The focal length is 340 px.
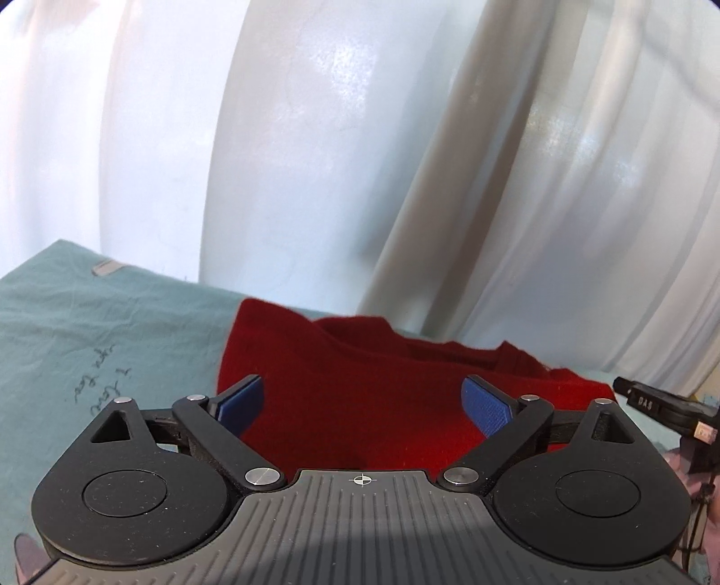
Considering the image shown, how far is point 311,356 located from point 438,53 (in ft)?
1.127

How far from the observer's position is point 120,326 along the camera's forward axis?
0.908 feet

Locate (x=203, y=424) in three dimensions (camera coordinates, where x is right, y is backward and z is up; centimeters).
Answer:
(-4.3, -7.8, -3.4)

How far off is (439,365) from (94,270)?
0.441 meters

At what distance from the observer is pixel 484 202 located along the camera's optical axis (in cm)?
37.3

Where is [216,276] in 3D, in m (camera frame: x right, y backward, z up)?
(-0.192, -0.412, 0.026)

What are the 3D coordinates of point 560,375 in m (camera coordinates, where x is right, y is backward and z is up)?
(0.248, -0.361, -0.099)

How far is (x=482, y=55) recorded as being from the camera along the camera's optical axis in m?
0.270

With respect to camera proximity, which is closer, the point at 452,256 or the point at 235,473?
the point at 235,473

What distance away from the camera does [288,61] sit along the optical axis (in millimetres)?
295

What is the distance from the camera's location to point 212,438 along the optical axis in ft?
0.237

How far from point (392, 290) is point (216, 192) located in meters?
0.250

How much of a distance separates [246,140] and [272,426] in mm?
302

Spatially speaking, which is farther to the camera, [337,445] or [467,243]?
[467,243]

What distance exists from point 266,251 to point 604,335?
560mm

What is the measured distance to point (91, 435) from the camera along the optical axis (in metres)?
0.063

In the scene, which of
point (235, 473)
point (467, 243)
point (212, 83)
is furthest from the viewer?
point (467, 243)

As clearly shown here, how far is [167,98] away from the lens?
30.6 cm

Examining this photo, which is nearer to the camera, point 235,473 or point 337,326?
point 235,473

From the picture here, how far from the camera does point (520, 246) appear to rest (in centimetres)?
40.4

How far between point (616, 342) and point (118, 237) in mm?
843

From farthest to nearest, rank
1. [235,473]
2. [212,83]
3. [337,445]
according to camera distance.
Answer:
[212,83] → [337,445] → [235,473]

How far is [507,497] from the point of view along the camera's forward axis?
51mm
